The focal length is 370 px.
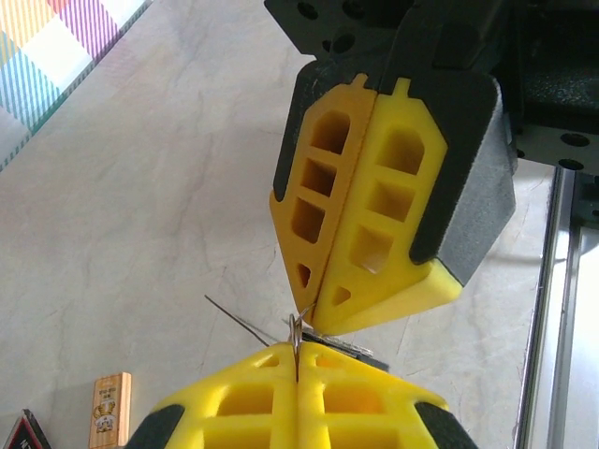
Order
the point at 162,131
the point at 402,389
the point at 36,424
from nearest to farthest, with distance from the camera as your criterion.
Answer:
the point at 402,389, the point at 36,424, the point at 162,131

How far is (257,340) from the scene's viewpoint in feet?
1.109

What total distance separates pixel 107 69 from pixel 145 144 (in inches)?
9.10

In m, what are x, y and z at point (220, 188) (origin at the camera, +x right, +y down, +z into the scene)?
(-0.088, -0.045, 0.439)

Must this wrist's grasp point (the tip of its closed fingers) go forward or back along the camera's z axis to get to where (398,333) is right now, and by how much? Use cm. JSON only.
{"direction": "forward", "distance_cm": 22.3}

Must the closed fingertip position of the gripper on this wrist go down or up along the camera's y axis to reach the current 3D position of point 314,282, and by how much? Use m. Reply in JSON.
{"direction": "up", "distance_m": 0.021}

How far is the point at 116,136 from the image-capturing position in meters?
0.531

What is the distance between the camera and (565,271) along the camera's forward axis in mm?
311

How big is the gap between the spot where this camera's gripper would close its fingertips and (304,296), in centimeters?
1.7

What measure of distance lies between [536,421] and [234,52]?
1.908 ft

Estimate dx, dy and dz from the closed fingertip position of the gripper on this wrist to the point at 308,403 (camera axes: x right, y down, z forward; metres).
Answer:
(0.002, -0.004, -0.028)

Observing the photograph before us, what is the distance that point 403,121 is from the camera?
80 millimetres

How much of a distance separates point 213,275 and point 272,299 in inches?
2.79

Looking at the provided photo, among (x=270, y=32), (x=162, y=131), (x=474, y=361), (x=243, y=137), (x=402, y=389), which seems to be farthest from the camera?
(x=270, y=32)

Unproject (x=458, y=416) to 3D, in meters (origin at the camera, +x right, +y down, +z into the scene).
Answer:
(0.124, 0.145, 0.276)

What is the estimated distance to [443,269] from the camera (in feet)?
0.260

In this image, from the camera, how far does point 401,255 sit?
0.080 m

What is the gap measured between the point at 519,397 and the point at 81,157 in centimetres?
58.2

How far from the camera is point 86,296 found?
0.402 m

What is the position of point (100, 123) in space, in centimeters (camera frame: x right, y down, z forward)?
(-29.5, -15.7, 55.6)

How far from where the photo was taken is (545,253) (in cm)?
32.2

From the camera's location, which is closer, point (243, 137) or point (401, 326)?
point (401, 326)

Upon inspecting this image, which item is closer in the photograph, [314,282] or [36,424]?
[314,282]

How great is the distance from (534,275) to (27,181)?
0.636 meters

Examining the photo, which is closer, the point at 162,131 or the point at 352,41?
the point at 352,41

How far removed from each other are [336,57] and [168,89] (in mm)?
533

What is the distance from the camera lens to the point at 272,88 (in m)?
0.509
